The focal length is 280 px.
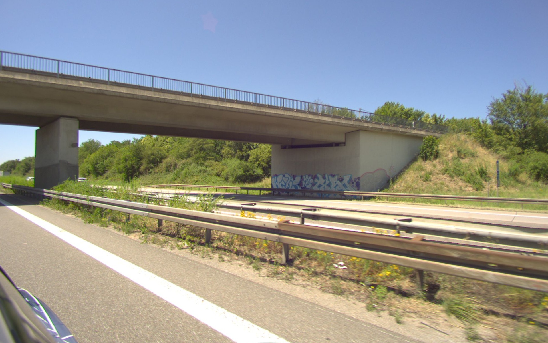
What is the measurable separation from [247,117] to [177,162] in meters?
36.7

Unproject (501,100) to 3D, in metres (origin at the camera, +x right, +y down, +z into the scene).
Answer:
(26.61, -7.83, 32.77)

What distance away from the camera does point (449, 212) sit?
49.4 feet

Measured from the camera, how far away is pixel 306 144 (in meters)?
31.4

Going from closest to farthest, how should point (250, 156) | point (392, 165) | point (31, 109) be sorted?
point (31, 109)
point (392, 165)
point (250, 156)

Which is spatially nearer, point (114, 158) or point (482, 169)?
point (482, 169)

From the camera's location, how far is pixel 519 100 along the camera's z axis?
104ft

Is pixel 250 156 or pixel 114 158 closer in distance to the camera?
pixel 250 156

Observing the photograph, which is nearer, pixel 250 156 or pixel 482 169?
pixel 482 169

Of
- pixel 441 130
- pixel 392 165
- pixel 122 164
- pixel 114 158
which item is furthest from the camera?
pixel 114 158

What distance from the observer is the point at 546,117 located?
3004 centimetres

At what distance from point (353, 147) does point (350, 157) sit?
97 centimetres

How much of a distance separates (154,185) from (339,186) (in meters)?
38.4

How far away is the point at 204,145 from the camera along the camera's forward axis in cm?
5795

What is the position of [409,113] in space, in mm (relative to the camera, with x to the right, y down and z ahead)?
(24917, -9893, 50867)

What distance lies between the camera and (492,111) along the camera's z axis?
33375 mm

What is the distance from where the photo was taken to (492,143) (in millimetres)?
30641

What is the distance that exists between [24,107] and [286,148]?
76.6 feet

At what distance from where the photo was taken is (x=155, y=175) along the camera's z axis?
57005mm

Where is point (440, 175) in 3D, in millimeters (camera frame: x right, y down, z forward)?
(15652, 441, 26093)

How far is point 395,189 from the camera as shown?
26.5 metres

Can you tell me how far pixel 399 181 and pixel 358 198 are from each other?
14.7 feet

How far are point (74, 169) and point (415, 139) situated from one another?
1219 inches
